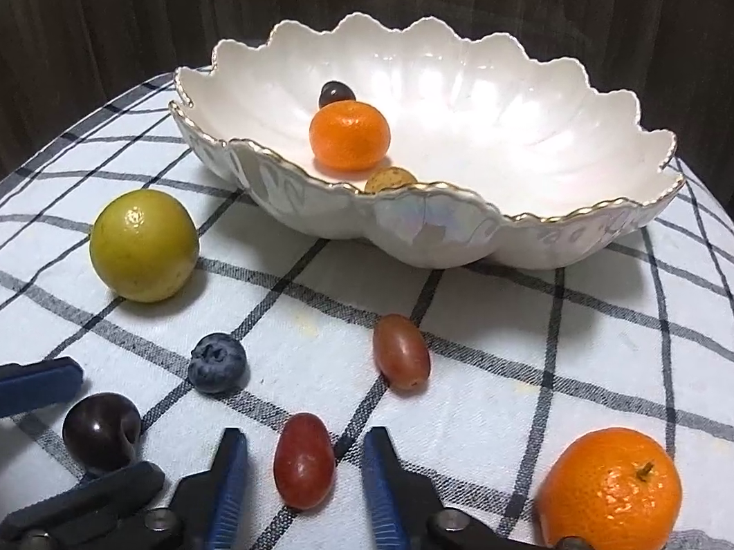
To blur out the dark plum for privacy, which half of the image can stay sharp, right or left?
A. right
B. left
A
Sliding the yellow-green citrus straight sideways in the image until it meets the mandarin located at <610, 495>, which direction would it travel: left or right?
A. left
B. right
B
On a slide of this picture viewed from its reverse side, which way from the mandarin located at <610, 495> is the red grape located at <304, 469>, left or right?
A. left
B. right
B
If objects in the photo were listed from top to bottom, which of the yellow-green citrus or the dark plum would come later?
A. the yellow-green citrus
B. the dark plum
B
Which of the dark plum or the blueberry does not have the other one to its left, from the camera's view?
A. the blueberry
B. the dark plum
B
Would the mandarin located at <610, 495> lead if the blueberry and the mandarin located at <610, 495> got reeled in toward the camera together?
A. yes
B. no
A
